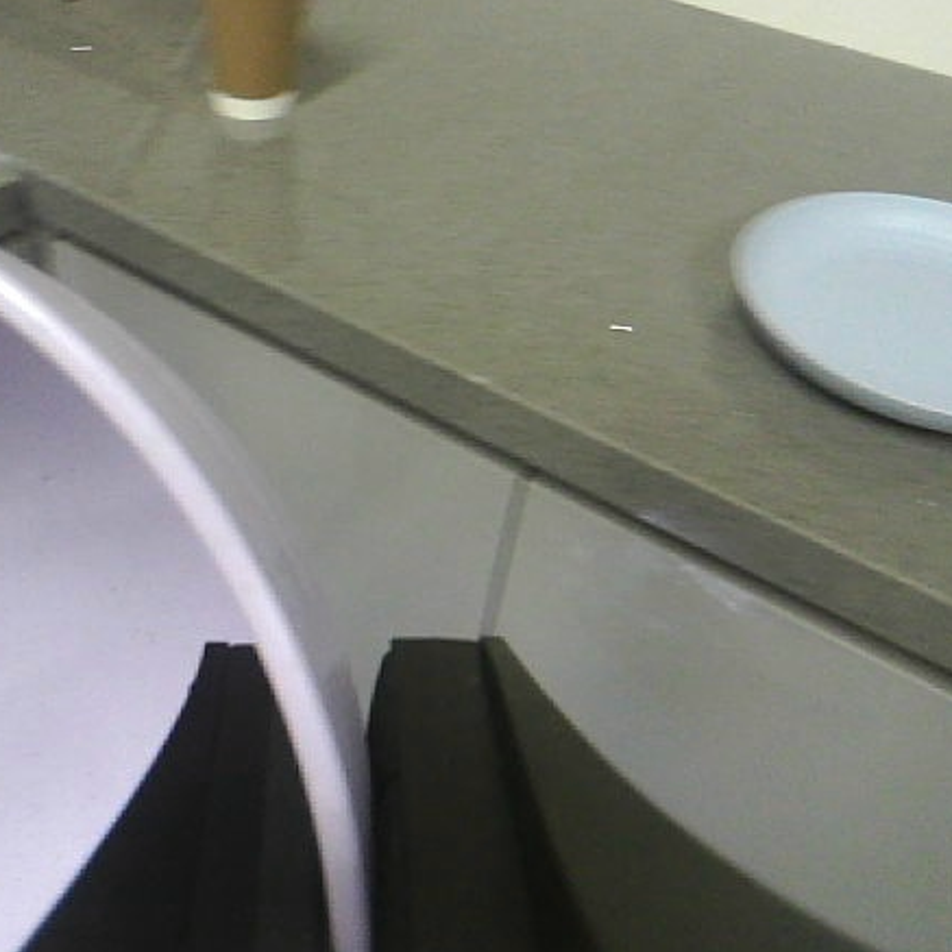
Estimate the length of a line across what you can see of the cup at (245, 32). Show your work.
True size ≈ 6.9 cm
Opposite edges: (210, 32), (299, 32)
Size in the image = 299 - 210 = 89 px
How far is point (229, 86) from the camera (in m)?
0.84
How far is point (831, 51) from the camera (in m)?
1.00
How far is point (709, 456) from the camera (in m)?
0.58
